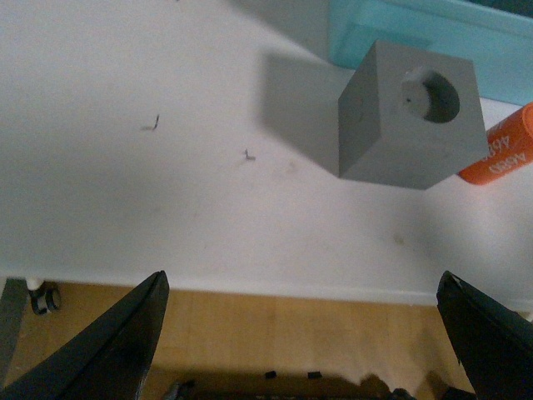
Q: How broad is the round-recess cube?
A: 5.0 inches
